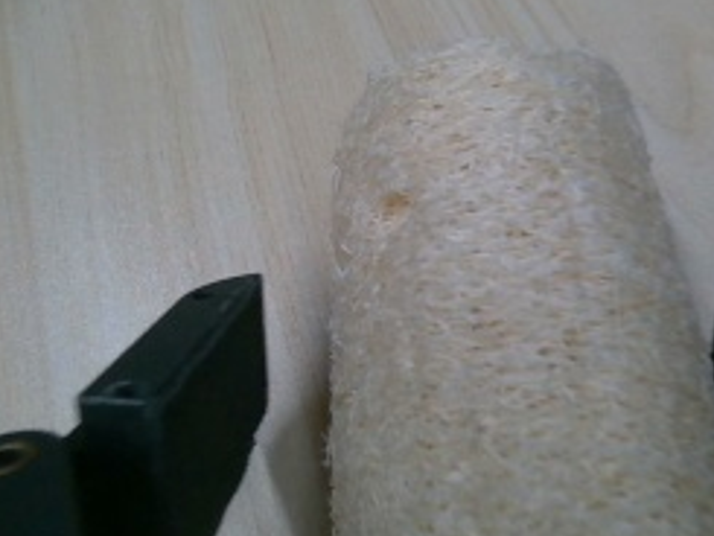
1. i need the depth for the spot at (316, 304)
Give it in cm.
About 11.9 centimetres
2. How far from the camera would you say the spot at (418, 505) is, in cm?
About 6.0 centimetres
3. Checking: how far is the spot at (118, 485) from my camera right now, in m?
About 0.064 metres
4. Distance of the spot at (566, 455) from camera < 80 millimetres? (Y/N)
Y
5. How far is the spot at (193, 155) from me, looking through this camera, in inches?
About 5.4 inches
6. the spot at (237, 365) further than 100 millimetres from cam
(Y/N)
N
